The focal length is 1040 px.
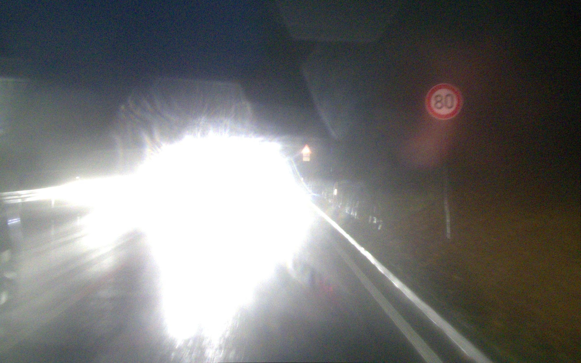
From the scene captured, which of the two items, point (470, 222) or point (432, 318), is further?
point (470, 222)

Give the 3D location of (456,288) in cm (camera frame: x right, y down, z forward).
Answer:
(199, 130, 1229)

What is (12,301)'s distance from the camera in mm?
10861

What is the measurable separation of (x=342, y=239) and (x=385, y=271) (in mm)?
6775

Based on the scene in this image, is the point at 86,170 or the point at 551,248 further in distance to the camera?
the point at 86,170

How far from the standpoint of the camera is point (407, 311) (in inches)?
429

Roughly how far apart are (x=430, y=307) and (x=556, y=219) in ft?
13.1

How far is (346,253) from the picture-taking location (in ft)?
60.4

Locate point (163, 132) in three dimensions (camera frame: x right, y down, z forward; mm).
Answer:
(-8145, -2943, 67478)

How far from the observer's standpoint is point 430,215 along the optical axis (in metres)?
20.8

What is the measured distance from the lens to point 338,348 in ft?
28.0

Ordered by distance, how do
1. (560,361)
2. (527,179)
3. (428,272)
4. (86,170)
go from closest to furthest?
(560,361), (428,272), (527,179), (86,170)

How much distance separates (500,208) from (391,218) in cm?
403

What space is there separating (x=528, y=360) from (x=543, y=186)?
951 cm

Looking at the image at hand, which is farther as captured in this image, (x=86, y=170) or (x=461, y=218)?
(x=86, y=170)

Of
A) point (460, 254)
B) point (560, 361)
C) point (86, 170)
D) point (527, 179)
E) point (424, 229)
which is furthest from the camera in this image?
point (86, 170)

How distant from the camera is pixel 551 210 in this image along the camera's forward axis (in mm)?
14611

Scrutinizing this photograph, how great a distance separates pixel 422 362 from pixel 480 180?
1333cm

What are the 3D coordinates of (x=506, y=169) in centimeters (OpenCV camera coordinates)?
(440, -16, 2095)

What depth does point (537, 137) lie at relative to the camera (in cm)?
2096

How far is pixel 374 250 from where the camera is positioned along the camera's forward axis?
1825 cm

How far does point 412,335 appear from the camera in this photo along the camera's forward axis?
9457 millimetres

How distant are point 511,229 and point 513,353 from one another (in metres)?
7.99
